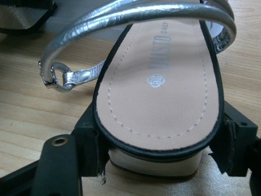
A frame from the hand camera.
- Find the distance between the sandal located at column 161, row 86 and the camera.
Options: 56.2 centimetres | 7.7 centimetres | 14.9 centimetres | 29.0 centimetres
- 7.7 centimetres
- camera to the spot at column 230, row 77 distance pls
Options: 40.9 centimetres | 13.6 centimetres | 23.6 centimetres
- 13.6 centimetres
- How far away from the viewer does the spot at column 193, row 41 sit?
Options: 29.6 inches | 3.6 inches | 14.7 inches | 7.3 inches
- 3.6 inches
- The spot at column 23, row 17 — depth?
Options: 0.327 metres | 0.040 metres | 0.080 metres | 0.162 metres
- 0.162 metres
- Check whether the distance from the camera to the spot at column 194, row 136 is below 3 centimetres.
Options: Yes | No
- No
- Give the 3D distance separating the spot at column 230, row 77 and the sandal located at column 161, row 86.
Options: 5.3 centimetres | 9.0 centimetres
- 9.0 centimetres
